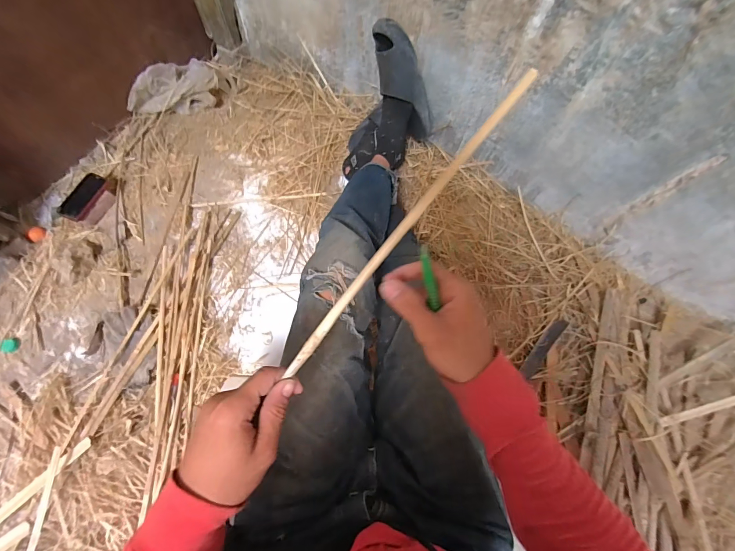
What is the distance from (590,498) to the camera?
1.012 feet

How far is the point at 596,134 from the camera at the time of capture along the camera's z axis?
73.3 cm

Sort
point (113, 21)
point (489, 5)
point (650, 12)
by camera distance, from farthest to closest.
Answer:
point (113, 21) → point (489, 5) → point (650, 12)

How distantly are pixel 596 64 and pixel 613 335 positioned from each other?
60.9cm

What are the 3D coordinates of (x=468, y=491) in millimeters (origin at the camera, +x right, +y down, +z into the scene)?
(135, 289, 449)

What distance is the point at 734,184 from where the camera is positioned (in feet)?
2.157

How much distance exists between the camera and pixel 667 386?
83.0cm

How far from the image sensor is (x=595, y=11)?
57.4 centimetres

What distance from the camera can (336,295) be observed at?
1.704 ft

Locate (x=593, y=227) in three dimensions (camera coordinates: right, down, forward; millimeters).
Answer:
(619, -133, 918)

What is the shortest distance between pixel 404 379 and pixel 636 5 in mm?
710

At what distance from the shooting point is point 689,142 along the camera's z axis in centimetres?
65.1

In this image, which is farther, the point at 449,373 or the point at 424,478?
the point at 424,478

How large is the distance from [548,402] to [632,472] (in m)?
0.206

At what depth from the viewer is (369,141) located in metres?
0.938

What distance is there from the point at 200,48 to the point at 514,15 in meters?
0.973

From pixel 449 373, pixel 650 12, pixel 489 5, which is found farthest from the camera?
pixel 489 5

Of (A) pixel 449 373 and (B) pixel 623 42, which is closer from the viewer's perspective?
(A) pixel 449 373

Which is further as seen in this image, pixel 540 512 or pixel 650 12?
pixel 650 12

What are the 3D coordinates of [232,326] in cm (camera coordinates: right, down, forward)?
(-33.9, 12.7, 84.1)

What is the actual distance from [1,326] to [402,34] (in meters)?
1.148

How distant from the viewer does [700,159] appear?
66.4 centimetres

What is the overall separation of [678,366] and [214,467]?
3.625 feet
